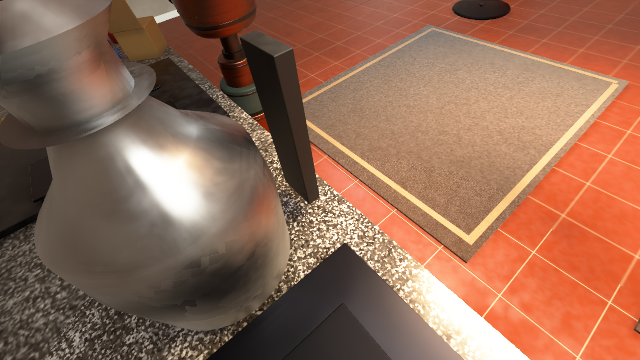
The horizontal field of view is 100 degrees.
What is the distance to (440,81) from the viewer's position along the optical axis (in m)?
2.446

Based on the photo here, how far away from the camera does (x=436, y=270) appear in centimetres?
141.5

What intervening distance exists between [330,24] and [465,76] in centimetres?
196.1

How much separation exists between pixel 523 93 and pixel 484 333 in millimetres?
2470

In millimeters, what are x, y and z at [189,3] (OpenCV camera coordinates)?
(-566, -765, 1170)

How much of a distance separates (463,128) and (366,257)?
1.880m

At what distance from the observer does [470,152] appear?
6.152 ft

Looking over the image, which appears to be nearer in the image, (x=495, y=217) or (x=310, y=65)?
(x=495, y=217)

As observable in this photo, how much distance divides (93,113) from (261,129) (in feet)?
1.910

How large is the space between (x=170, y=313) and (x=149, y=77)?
28.3 cm

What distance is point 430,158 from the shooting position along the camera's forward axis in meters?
1.879

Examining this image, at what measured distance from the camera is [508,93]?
2.238m

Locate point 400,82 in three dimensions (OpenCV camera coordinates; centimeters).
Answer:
(74.6, -90.4, 250.3)

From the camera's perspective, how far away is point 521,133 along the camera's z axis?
76.30 inches

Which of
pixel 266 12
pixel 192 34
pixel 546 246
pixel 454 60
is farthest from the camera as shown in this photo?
pixel 266 12

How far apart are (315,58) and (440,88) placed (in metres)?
1.392

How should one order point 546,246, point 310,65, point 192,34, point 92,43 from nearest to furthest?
point 92,43 → point 546,246 → point 310,65 → point 192,34

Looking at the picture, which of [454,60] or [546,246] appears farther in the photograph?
[454,60]

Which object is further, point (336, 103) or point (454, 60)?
point (454, 60)

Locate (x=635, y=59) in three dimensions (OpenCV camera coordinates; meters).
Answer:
(2.787, -1.065, 2.385)

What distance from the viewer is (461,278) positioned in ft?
4.517

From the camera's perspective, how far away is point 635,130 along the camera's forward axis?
73.75 inches

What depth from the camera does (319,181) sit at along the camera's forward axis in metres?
0.662
